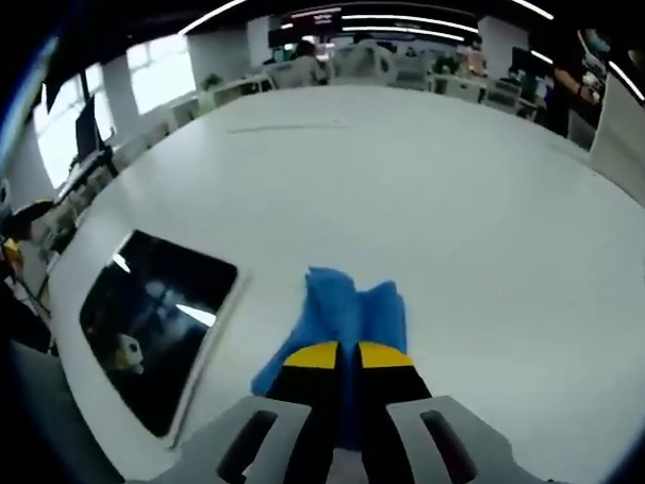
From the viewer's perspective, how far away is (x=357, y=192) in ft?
0.747

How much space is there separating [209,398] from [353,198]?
8.36 inches

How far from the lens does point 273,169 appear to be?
11.22 inches

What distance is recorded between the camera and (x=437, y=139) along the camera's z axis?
0.324 m

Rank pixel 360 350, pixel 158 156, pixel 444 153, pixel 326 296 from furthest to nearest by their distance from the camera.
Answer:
1. pixel 158 156
2. pixel 444 153
3. pixel 326 296
4. pixel 360 350

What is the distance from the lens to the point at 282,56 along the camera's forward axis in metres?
2.652

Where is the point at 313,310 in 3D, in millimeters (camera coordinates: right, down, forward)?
(-5, 39, 126)

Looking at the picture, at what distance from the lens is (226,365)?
0.120 m

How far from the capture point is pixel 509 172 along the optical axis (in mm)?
245

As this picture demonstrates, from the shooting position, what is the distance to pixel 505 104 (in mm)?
1609

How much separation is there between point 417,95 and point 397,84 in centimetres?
147.5

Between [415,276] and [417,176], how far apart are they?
14.5cm

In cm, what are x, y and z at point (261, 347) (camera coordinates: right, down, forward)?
(-4.0, 6.7, 12.8)

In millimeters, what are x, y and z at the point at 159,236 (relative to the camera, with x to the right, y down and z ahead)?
(-199, -6, 220)

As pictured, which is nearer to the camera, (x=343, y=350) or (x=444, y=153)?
(x=343, y=350)

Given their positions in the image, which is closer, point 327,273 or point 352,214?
point 327,273

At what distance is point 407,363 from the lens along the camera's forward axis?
0.082 meters

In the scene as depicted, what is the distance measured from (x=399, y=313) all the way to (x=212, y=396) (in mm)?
128

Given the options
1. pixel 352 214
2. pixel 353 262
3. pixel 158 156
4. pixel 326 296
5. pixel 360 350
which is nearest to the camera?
pixel 360 350

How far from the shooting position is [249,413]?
5.1 centimetres

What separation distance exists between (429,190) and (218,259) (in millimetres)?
221

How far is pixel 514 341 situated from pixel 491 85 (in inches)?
118.87

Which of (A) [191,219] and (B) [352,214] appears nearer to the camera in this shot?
(B) [352,214]
